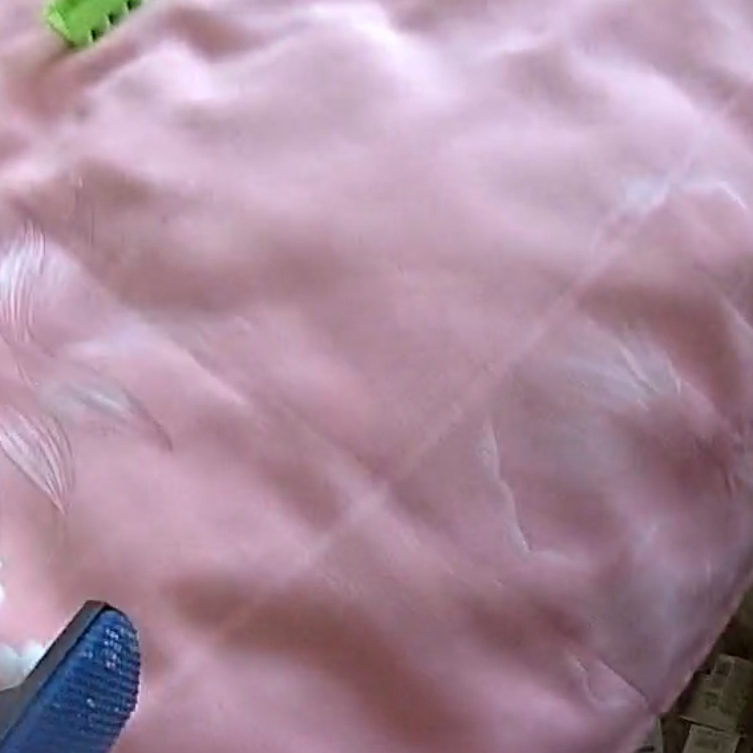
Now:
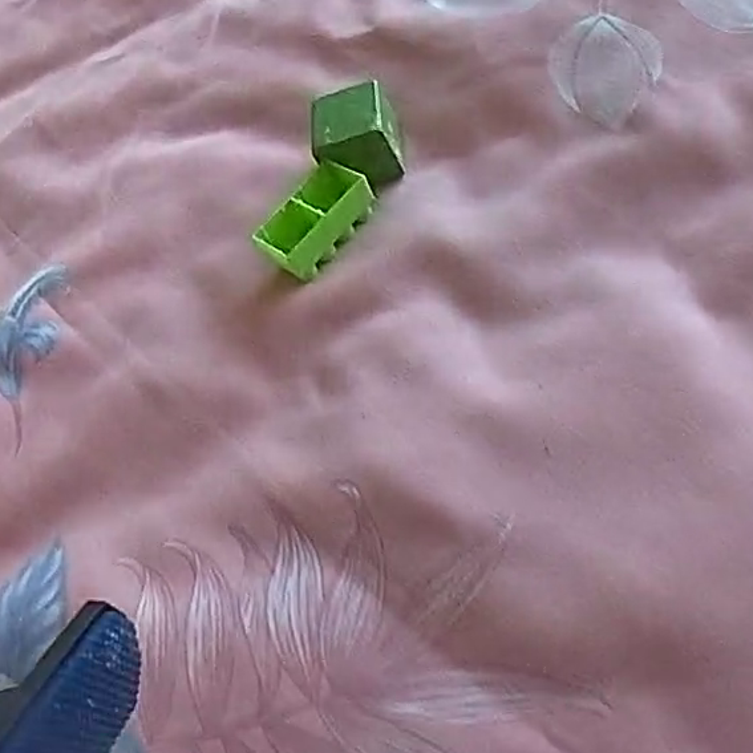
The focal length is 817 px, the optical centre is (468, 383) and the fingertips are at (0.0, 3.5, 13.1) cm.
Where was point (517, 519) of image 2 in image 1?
[197, 182]
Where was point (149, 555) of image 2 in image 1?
out of view
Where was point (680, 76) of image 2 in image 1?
out of view
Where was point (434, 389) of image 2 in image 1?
[158, 102]
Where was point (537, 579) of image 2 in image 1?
[206, 225]
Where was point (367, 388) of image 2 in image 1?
[108, 109]
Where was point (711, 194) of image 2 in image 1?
out of view
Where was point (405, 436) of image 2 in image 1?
[126, 137]
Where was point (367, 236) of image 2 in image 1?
[138, 13]
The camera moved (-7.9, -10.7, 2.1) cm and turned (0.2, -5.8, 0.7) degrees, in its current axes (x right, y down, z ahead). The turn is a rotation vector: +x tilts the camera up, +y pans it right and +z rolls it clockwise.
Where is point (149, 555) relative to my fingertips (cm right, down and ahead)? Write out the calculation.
Same point in image 1: out of view, so can't triangulate
Depth ≈ 27.0 cm
Right of the camera ≈ -11.3 cm
Down from the camera ≈ 6.1 cm
From the fingertips = (right, down, depth) - fingertips = (-11.3, 6.1, 27.0) - (0.0, 3.5, 13.1) = (-11.3, 2.6, 13.9) cm
Between the fingers? no
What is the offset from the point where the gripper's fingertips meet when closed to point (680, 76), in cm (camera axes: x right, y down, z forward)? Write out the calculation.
Same point in image 1: out of view, so can't triangulate
Depth ≈ 29.9 cm
Right of the camera ≈ 8.4 cm
Down from the camera ≈ -12.1 cm
From the fingertips = (right, down, depth) - fingertips = (8.4, -12.1, 29.9) - (0.0, 3.5, 13.1) = (8.4, -15.6, 16.8) cm
Between the fingers? no
